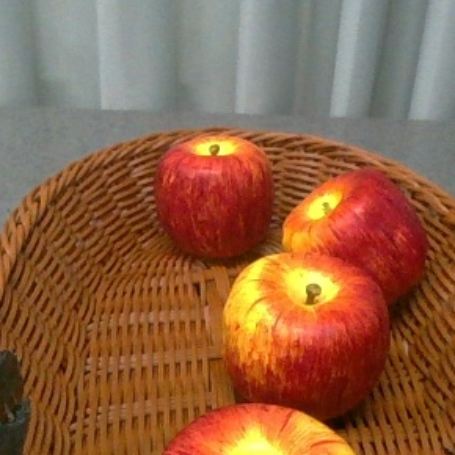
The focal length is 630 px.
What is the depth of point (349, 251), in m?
0.289
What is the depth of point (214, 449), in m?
0.188
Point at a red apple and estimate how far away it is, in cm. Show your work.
Location: (214, 178)
Opposite edges: (213, 135), (213, 258)
Size in the image = 258 − 135 = 123 px
Physical size ≈ 7.2 cm
Distance = focal length × physical size ÷ size in the image = 630 × 7.2 ÷ 123 = 36.9 cm
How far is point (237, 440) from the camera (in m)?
0.190
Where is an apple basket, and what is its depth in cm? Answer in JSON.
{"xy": [107, 314], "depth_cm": 33.8}
